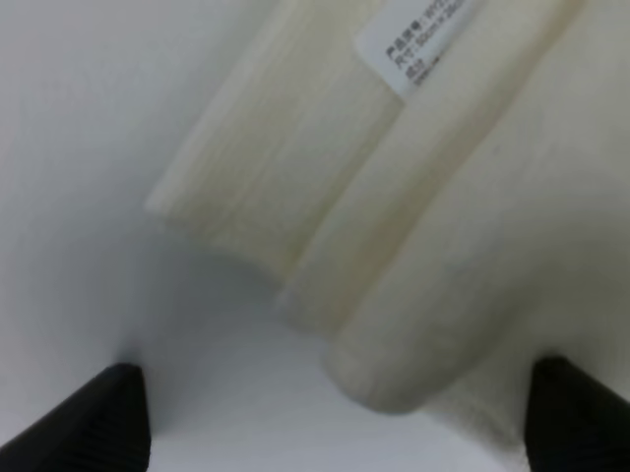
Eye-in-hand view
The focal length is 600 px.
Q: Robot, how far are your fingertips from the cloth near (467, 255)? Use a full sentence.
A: The gap from the gripper tips to the cloth near (467, 255) is around 1.5 inches.
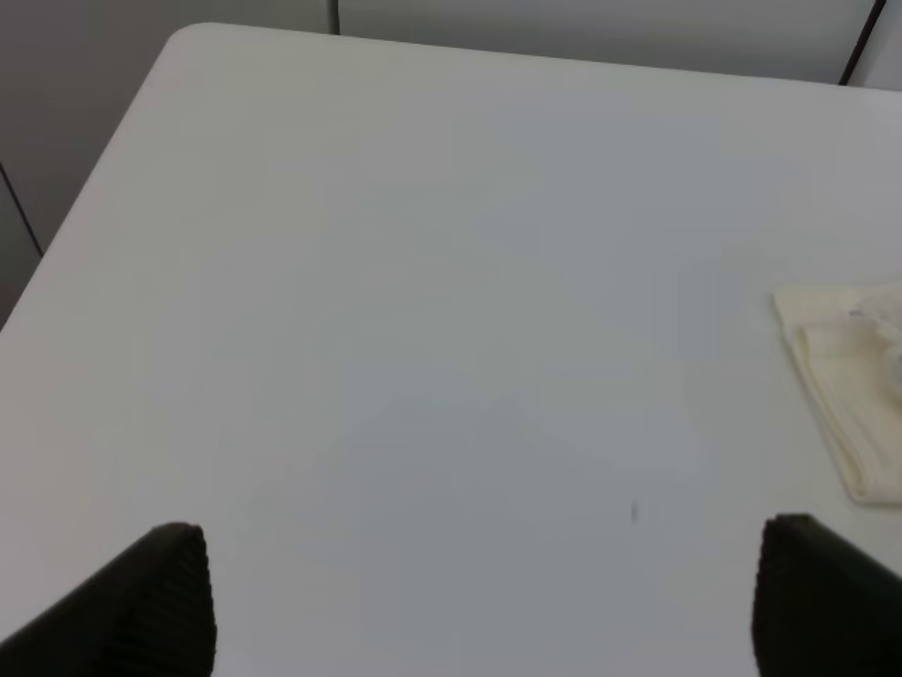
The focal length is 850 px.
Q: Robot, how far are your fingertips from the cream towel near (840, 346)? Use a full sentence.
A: The gap from the gripper tips to the cream towel near (840, 346) is around 15.3 inches.
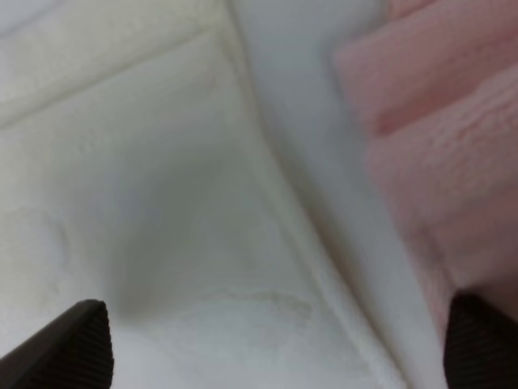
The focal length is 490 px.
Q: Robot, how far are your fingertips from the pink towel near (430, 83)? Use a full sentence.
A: The gap from the gripper tips to the pink towel near (430, 83) is around 2.6 inches.
